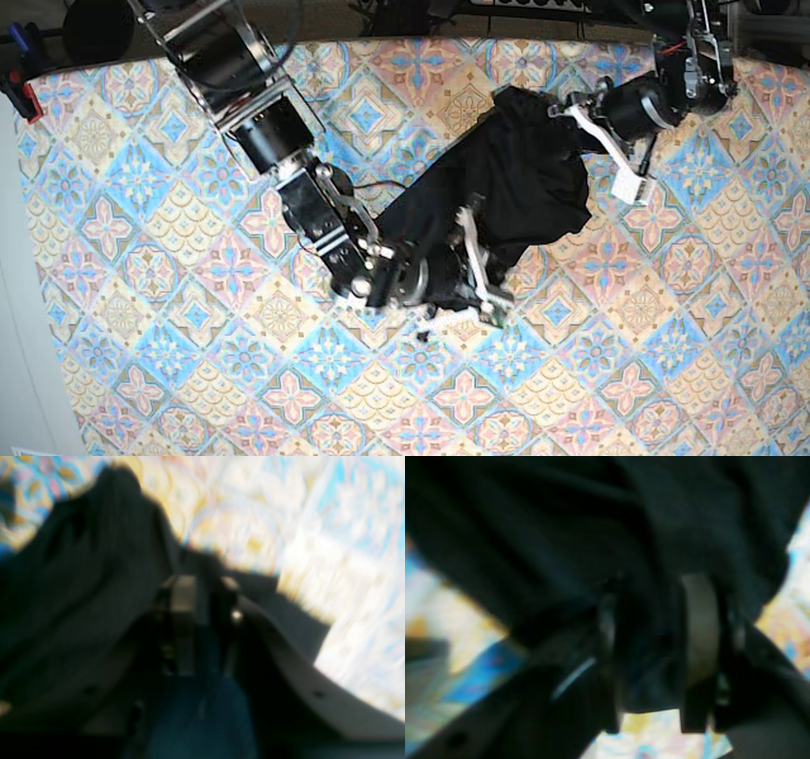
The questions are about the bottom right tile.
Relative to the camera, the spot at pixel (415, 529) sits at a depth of 14.5 cm.
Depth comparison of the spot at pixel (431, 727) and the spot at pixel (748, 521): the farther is the spot at pixel (748, 521).
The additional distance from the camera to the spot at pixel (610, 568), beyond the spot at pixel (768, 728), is 9.7 cm.
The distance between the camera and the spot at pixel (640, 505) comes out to 16.9 cm.
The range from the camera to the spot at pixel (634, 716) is 18.8 cm.
